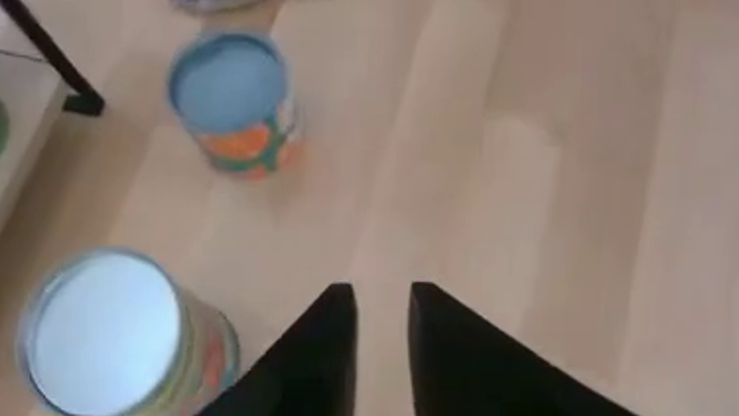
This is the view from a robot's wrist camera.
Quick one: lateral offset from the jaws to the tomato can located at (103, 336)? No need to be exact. 0.09 meters to the left or so.
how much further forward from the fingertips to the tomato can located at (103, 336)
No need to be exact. It's 0.12 meters.
